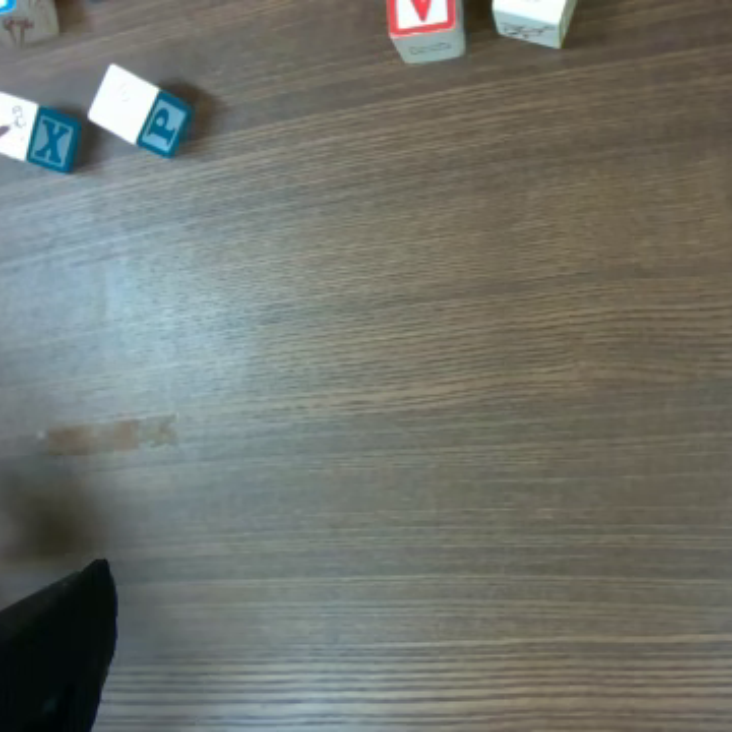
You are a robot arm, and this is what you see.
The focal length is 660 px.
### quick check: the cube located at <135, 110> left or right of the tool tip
left

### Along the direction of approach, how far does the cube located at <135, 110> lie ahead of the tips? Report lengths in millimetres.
267

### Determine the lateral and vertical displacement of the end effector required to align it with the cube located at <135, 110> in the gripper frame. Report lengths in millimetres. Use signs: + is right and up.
(-146, 51)

